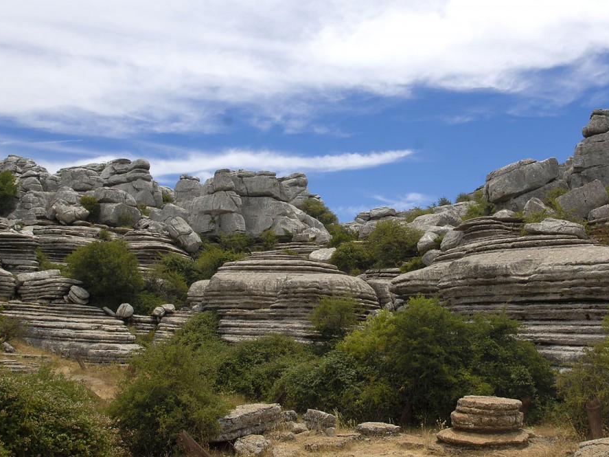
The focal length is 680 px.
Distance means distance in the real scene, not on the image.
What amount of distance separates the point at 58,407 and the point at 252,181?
1438 inches

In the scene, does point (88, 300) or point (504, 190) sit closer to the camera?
point (88, 300)

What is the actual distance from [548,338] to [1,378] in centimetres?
1187

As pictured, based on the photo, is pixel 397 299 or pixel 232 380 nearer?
pixel 232 380

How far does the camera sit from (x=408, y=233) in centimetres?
3111

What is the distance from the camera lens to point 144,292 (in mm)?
29917

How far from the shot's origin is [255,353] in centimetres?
1934

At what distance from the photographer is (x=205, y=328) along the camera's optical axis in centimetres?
2201

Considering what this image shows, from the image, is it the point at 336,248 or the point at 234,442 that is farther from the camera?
the point at 336,248

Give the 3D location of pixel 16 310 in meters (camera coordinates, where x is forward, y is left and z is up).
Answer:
(26.28, 10.91, -3.13)

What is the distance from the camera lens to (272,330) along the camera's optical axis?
21.1 meters

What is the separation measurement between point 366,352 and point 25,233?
25.6 m

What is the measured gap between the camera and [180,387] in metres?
12.4

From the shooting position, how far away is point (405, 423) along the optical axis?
14680mm

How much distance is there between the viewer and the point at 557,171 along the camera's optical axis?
39.2m

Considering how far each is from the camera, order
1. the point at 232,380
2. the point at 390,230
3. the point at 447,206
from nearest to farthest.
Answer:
the point at 232,380
the point at 390,230
the point at 447,206

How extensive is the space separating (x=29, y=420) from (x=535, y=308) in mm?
11984

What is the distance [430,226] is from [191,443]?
2600 cm

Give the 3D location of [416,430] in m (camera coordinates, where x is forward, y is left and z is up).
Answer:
(14.01, -2.33, -4.20)

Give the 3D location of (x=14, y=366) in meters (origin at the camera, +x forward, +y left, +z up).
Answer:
(19.70, 8.26, -3.93)

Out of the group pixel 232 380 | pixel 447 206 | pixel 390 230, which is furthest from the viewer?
pixel 447 206

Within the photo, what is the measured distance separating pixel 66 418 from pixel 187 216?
1402 inches

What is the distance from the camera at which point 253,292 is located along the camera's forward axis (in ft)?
74.1
